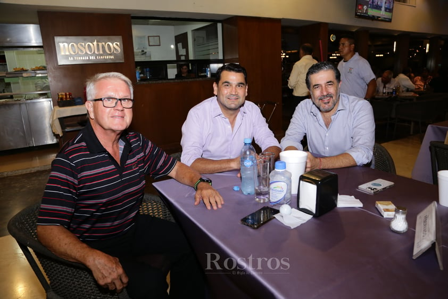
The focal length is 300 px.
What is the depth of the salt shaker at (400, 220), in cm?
103.8
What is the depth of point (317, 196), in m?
1.200
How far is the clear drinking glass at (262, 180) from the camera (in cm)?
149.4
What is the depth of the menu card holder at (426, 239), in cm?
91.7
